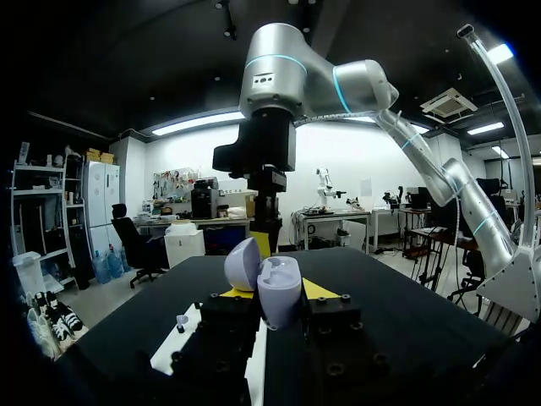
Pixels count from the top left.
Pixel (411, 219) lies at roughly 2.56 m from the camera.
The camera sees pixel (190, 320) at a depth of 0.24 m.
Measured from the camera, the farther of pixel (158, 287) and pixel (195, 94) is pixel (195, 94).
